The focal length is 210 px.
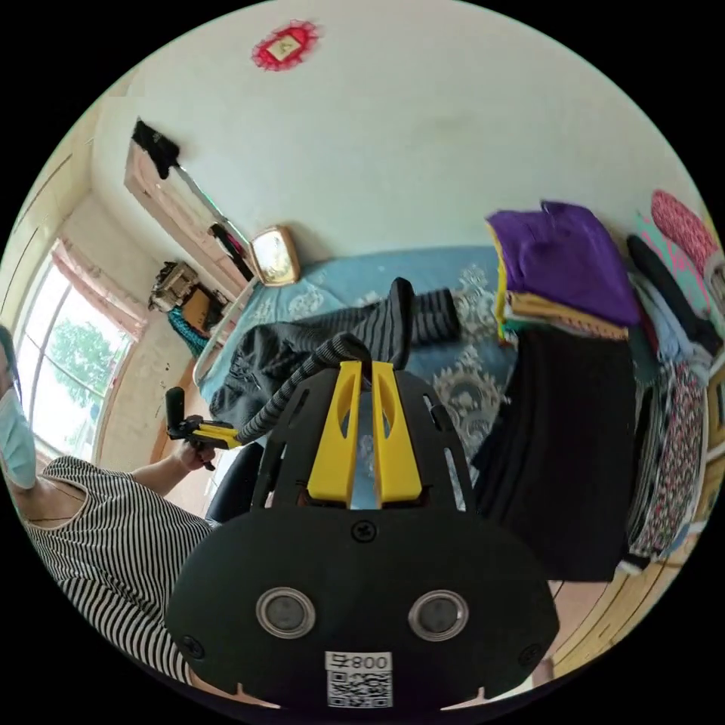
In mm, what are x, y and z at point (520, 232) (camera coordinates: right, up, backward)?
(283, 247, -274)

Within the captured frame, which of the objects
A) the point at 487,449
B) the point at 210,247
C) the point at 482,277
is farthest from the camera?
the point at 210,247

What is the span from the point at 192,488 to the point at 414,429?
211.3 centimetres

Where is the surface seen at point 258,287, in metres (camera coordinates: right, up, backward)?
(-0.596, 0.459, -1.056)

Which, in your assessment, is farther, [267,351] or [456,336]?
[267,351]

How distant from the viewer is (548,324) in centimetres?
25.1

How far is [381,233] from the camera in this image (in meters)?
0.68

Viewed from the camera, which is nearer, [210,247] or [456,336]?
[456,336]

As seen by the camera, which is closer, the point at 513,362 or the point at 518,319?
the point at 518,319

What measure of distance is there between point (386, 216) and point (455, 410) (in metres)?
0.65

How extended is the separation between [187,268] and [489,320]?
7.365 feet

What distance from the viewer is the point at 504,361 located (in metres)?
0.39

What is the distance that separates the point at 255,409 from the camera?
61.4 cm

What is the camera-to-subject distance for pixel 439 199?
488 mm

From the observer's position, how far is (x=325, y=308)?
2.366 feet

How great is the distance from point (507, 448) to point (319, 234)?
94.3 centimetres

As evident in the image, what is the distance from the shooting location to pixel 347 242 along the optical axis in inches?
30.27

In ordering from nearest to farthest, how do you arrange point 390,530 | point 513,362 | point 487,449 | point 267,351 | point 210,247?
point 390,530, point 487,449, point 513,362, point 267,351, point 210,247

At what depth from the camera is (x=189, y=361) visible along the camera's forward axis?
6.867 ft

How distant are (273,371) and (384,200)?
2.157 ft

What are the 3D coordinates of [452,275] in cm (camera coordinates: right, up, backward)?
(25.7, 27.2, -55.1)

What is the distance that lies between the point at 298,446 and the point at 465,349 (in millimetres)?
447

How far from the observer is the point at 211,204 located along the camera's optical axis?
0.74 m
